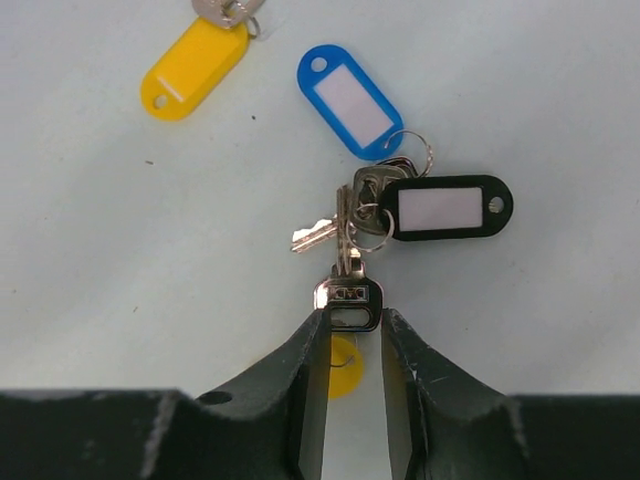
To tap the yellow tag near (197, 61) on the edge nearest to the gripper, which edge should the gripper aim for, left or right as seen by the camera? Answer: right
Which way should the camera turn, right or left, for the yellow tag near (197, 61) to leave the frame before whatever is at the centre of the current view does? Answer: right
